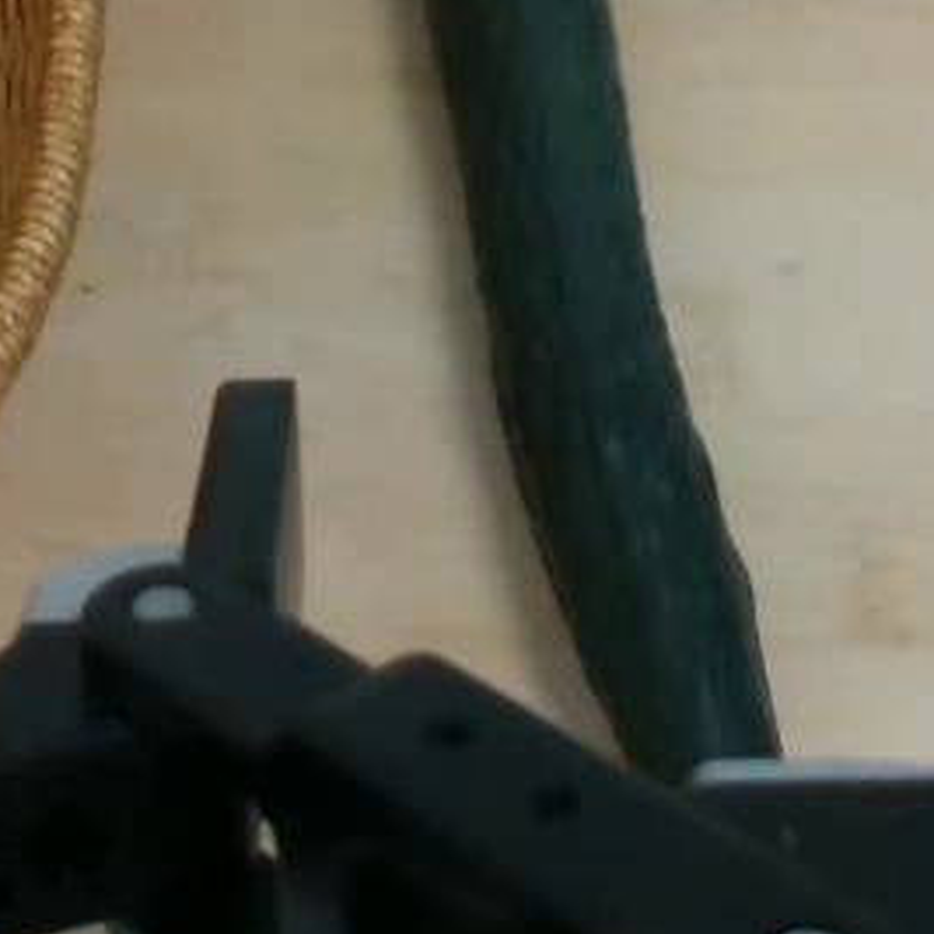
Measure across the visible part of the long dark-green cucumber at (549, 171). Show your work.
Real size ≈ 3.4 cm
Opposite edges: (463, 189), (631, 154)
Size in pixels = √((631 − 463)² + (189 − 154)²) = 172 px
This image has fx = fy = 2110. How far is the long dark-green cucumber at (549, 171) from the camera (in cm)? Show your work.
Depth = focal length × real size / size in pixels = 2110 × 3.4 / 172 = 41.7 cm
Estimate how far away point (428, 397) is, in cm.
41.8
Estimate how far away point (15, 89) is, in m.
0.430
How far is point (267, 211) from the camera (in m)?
0.437
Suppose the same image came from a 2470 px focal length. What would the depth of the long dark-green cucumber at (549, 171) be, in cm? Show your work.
Depth = focal length × real size / size in pixels = 2470 × 3.4 / 172 = 48.8 cm
